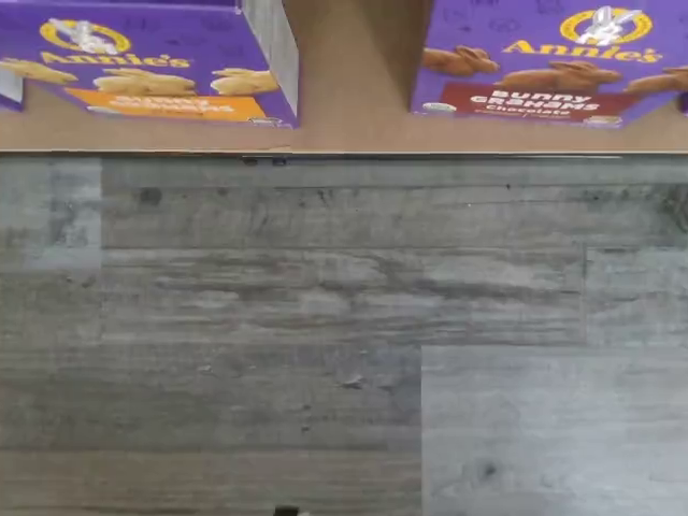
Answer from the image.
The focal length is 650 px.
<question>Is point x=540, y=312 farther from the camera than point x=225, y=85?
[1] No
[2] Yes</question>
<answer>2</answer>
<question>Point x=278, y=43 and point x=443, y=434: which one is nearer to the camera?
[1] point x=278, y=43
[2] point x=443, y=434</question>
<answer>1</answer>
<question>What's the range from the camera to point x=216, y=267?
[1] 0.505 m
[2] 0.244 m</question>
<answer>1</answer>
<question>Depth reading at point x=282, y=449?
[1] 0.255 m
[2] 0.503 m
[3] 0.993 m</question>
<answer>2</answer>
<question>how far apart point x=443, y=434 and point x=216, y=267
[1] 0.357 m
[2] 0.218 m
[3] 0.583 m
[4] 0.953 m</question>
<answer>2</answer>
<question>What's the 3D distance point x=225, y=85 to point x=278, y=43?
[1] 0.023 m
[2] 0.034 m</question>
<answer>2</answer>
<question>How far apart are point x=540, y=312 and point x=282, y=449 in real space, point to point?
[1] 0.109 m
[2] 0.225 m</question>
<answer>2</answer>
<question>What's the camera depth reading for point x=661, y=296?
[1] 0.495 m
[2] 0.096 m
[3] 0.287 m
[4] 0.166 m</question>
<answer>1</answer>
